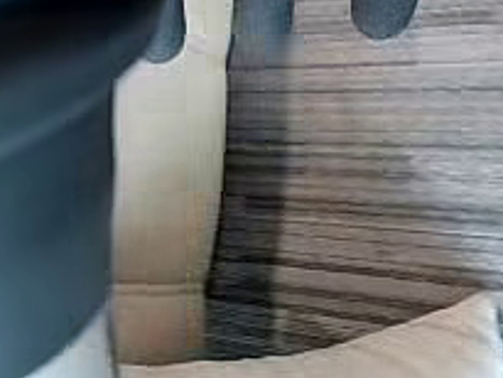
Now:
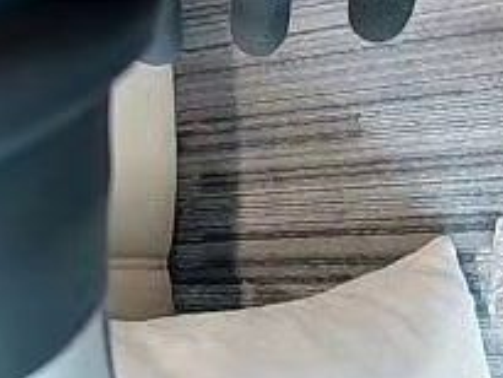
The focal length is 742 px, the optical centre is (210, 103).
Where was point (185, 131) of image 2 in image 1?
[233, 149]
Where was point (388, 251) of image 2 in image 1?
[428, 299]
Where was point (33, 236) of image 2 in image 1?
on the gripper
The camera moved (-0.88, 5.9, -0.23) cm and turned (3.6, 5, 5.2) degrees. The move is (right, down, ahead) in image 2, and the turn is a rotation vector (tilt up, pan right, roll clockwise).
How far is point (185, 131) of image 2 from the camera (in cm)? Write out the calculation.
Same point in image 1: (233, 149)
Lens distortion: small
With the camera's turn undone = (233, 149) rotated by (-3.6, -5, -5.2) degrees = (174, 197)
Disparity in y = 197 - 131 = 66 px
Pixels from centre = 197 - 103 = 94 px
Depth = (focal length * move down - pixels from centre * move ahead) / disparity = (742 * 5.9 - 94 * (-0.23)) / 66 = (4377.8 - (-21.62)) / 66 = 4399.42 / 66 = 66.7 cm
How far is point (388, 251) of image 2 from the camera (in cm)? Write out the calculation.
Same point in image 1: (428, 299)
Lens distortion: small
With the camera's turn undone = (428, 299) rotated by (-3.6, -5, -5.2) degrees = (381, 327)
Disparity in y = 327 - 251 = 76 px
Pixels from centre = 327 - 103 = 224 px
Depth = (focal length * move down - pixels from centre * move ahead) / disparity = (742 * 5.9 - 224 * (-0.23)) / 76 = (4377.8 - (-51.52)) / 76 = 4429.32 / 76 = 58.3 cm
